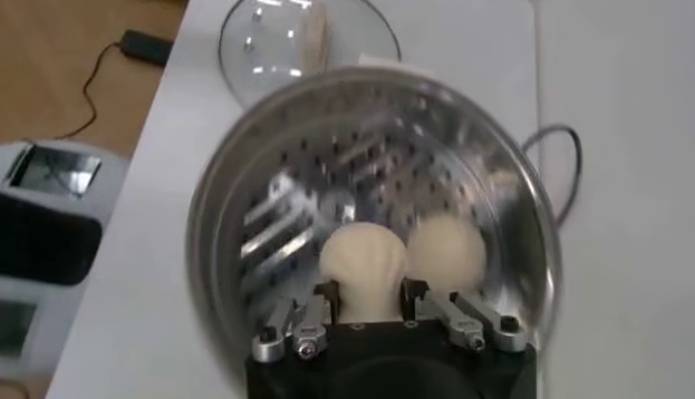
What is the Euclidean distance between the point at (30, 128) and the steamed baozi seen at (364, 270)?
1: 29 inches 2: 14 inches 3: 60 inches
3

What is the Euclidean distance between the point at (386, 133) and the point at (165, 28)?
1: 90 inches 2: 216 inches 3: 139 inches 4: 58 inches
4

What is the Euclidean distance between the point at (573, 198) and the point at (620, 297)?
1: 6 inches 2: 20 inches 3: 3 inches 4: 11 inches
1

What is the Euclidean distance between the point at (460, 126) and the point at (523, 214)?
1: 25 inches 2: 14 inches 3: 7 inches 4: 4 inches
4

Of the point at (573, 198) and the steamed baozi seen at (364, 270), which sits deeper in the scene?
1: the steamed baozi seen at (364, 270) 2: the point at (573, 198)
2

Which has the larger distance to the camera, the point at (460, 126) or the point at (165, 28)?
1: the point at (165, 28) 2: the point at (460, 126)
1

